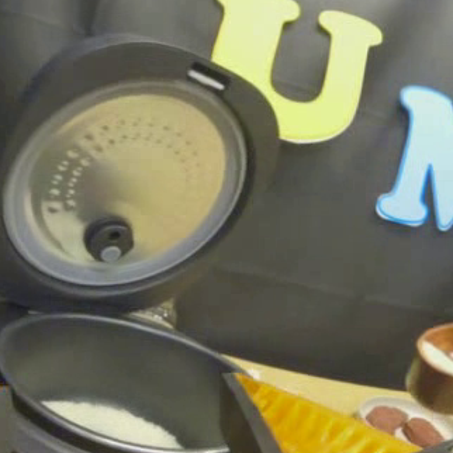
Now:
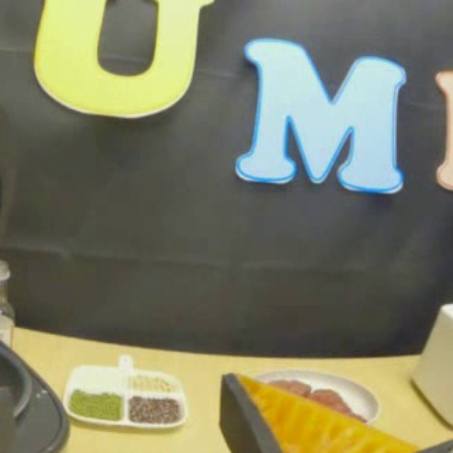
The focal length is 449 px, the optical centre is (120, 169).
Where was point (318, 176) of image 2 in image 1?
[444, 224]
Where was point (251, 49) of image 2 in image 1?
[405, 95]
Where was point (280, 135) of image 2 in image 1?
[419, 181]
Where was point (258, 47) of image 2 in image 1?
[412, 93]
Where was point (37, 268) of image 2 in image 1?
hidden
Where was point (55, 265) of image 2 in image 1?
hidden
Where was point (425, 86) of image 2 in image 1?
out of view
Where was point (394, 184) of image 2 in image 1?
out of view
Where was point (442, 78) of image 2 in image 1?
out of view
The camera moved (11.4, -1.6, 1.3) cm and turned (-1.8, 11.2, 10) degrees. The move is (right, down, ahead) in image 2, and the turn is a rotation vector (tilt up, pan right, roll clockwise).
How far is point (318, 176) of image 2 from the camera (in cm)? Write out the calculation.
In image 1: (444, 224)
Lens distortion: too large to triangulate
Depth ≈ 81.7 cm
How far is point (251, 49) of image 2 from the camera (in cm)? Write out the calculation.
In image 1: (405, 95)
Lens distortion: too large to triangulate
Depth ≈ 79.5 cm
